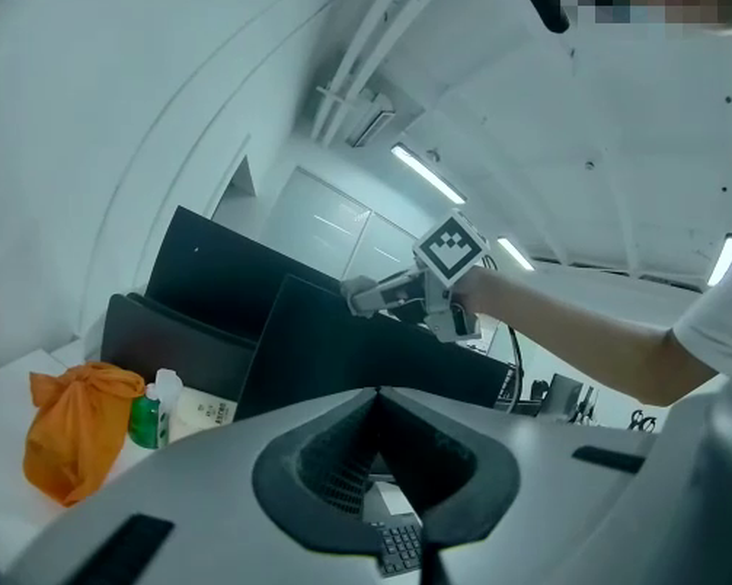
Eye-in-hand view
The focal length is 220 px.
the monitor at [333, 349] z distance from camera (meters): 0.34
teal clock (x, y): not visible
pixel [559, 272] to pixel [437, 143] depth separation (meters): 1.13
